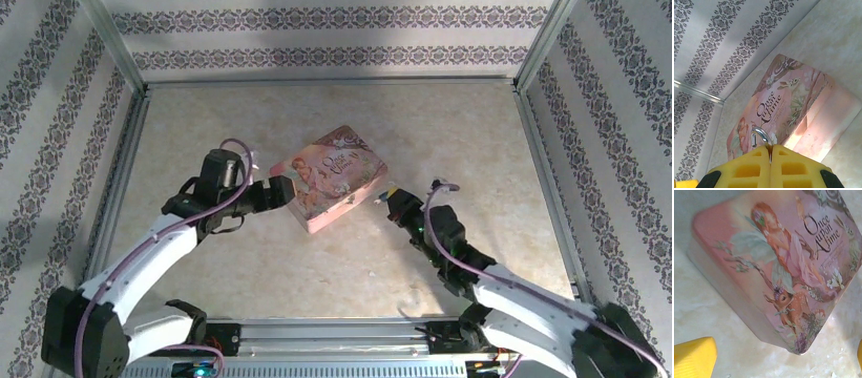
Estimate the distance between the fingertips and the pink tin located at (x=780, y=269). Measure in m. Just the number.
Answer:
0.101
